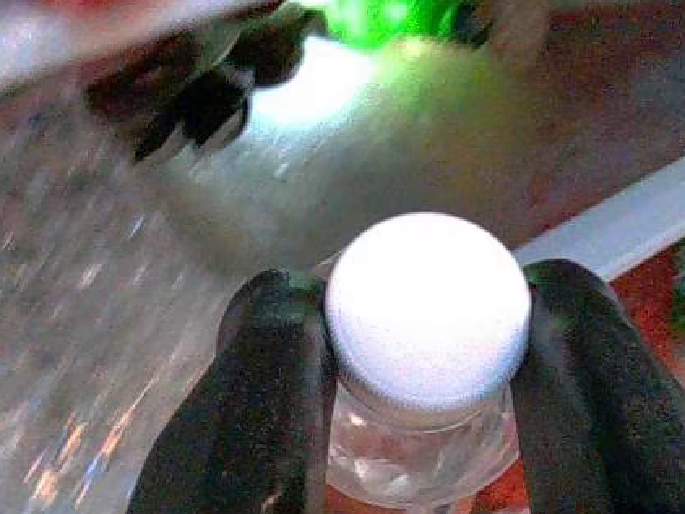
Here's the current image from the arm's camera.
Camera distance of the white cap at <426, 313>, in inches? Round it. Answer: The white cap at <426, 313> sits about 4 in away.
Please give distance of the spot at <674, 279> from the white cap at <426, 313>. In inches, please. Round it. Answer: Close to 14 in.
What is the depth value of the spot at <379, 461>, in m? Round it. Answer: 0.12 m.
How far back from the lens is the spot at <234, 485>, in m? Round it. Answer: 0.06 m or so.
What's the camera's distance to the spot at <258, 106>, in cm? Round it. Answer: About 45 cm.
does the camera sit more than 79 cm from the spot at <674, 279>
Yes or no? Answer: No.
